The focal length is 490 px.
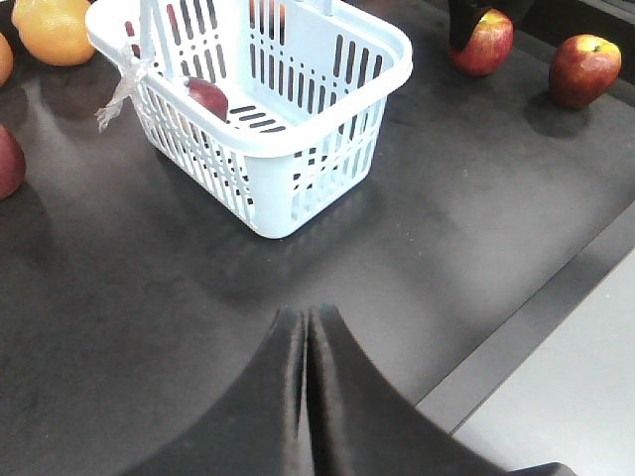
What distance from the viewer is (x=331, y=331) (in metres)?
0.101

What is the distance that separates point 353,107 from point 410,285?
0.548 feet

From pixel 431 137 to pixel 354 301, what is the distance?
0.789 feet

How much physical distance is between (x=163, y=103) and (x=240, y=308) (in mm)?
188

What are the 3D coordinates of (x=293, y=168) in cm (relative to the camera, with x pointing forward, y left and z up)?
(38.9, 0.8, 4.3)

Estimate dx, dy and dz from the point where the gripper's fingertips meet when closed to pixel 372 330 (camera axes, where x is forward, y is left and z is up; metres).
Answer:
(0.290, -0.057, -0.061)

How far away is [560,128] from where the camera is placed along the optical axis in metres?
0.577

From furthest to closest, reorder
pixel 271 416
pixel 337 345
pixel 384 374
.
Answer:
pixel 384 374, pixel 337 345, pixel 271 416

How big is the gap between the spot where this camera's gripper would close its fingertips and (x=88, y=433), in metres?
0.303

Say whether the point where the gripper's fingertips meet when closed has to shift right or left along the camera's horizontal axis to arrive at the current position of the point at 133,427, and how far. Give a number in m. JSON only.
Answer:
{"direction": "left", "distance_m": 0.122}

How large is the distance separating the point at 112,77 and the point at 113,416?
0.437 m

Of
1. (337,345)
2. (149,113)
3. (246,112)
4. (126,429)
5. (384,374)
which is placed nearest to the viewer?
(337,345)

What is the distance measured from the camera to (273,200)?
41.5cm

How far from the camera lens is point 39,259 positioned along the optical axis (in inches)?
17.78

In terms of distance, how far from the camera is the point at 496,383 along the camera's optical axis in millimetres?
372

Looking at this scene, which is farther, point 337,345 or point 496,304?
point 496,304

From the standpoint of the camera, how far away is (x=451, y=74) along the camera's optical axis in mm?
646

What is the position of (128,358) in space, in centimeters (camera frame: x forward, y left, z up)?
(39.0, 13.8, -10.8)

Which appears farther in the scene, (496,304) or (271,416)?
(496,304)

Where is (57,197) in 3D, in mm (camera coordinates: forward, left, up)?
(501, 249, 25)

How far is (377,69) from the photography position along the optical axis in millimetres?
476

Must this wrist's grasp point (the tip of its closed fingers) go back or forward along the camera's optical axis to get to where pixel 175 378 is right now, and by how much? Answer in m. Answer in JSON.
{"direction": "forward", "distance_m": 0.260}

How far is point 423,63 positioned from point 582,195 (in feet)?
0.891

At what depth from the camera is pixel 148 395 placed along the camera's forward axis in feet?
1.219

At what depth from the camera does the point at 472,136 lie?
1.864 ft

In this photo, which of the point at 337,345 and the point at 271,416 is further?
the point at 337,345

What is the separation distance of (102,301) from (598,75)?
565mm
